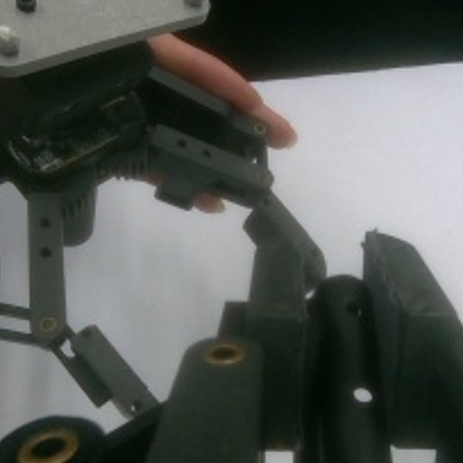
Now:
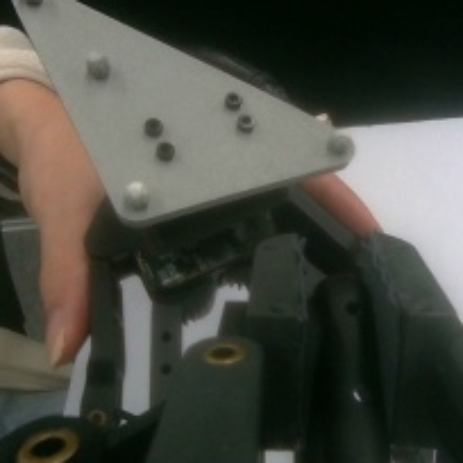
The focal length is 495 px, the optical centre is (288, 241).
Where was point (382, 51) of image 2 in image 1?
[285, 10]
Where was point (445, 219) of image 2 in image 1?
[336, 170]
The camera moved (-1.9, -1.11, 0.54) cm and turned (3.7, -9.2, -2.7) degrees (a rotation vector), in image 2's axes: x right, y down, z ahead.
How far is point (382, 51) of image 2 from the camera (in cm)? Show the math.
Match in image 1: (285, 10)
Lens distortion: small
Without the rotation = (285, 10) rotated by (-3.7, 9.2, 2.7) degrees = (374, 47)
Shift in x = 374 − 382 = -8 px, too small to triangulate
Estimated depth ≈ 108.0 cm
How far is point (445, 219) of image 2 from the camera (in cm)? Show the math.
Match in image 1: (336, 170)
Lens distortion: small
Without the rotation = (336, 170) rotated by (-3.7, 9.2, 2.7) degrees = (420, 205)
Shift in x = 420 − 445 = -25 px
Pixels from centre = 420 − 288 = 132 px
Depth = (focal length × move right − pixels from centre × move ahead) ÷ shift = (495 × (-1.9) − 132 × 0.54) ÷ (-25) = (-940.5 − 71.28) ÷ (-25) = -1011.78 ÷ (-25) = 40.5 cm
